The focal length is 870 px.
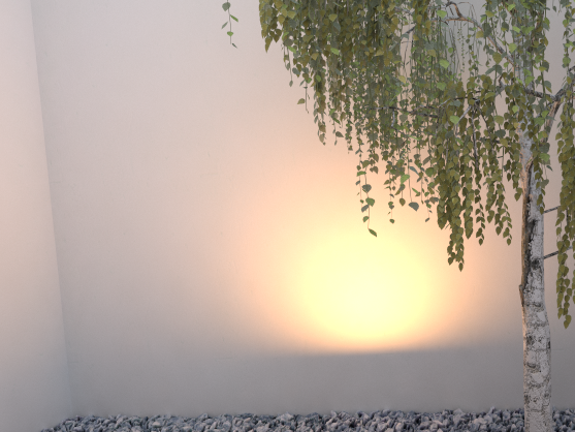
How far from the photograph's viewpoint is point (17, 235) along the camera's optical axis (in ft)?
14.3

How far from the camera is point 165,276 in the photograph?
4405mm

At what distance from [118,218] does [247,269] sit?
2.21ft

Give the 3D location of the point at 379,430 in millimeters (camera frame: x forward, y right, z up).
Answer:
(3798, 410, -941)

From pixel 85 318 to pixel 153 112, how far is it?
3.48 ft

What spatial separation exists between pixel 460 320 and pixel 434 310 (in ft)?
0.44

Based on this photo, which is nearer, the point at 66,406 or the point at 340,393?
the point at 340,393

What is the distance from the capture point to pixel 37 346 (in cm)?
444

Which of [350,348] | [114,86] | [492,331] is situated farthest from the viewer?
[114,86]

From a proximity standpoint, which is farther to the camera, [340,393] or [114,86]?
[114,86]

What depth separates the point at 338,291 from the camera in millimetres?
4099

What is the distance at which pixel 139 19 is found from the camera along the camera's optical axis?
4340 mm

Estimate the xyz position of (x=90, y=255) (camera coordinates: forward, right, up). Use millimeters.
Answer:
(4535, -905, -198)

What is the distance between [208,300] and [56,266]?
2.54 ft

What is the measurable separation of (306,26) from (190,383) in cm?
236

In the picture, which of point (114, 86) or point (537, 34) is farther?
point (114, 86)

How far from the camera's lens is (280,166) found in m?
4.15

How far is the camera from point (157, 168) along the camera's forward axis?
4374 mm

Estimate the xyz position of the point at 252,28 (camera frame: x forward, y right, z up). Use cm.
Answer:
(415, -16, 84)

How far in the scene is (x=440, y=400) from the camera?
156 inches

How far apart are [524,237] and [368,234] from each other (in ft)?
3.12

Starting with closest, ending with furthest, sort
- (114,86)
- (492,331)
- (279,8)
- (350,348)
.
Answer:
(279,8) < (492,331) < (350,348) < (114,86)

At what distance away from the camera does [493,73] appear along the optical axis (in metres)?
3.76
